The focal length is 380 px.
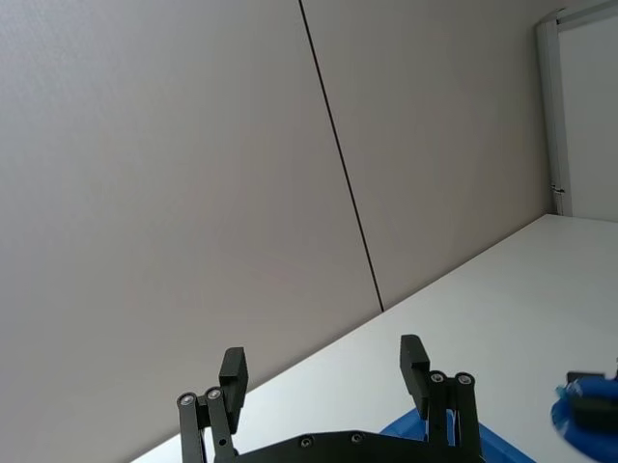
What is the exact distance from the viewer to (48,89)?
14.64 inches

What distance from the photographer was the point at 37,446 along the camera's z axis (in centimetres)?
41.0

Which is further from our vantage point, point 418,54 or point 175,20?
point 418,54

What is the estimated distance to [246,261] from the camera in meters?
0.494

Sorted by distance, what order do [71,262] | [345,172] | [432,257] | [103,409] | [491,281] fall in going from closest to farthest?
[71,262] → [103,409] → [345,172] → [491,281] → [432,257]

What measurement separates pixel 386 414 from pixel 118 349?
0.313m

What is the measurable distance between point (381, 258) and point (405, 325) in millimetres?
108

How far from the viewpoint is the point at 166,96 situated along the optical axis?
16.63 inches

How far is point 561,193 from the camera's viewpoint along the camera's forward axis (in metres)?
0.732

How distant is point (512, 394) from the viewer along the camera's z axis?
395 millimetres

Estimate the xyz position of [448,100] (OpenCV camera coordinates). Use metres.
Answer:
(0.221, -0.201, 0.609)

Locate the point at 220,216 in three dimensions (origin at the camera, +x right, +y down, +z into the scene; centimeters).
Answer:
(-11.1, -1.1, 47.0)

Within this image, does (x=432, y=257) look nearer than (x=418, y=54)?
No

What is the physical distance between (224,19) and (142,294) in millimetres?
334

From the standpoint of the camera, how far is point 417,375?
0.518 ft

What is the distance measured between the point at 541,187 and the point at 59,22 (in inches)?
31.99

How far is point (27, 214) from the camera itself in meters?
0.378

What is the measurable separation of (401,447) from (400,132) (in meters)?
0.509

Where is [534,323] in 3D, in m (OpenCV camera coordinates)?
(0.287, 0.125, 0.483)

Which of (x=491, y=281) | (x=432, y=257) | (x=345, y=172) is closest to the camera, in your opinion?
(x=345, y=172)

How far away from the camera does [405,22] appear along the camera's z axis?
0.549 meters

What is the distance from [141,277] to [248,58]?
0.949ft

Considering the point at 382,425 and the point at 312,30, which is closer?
the point at 382,425
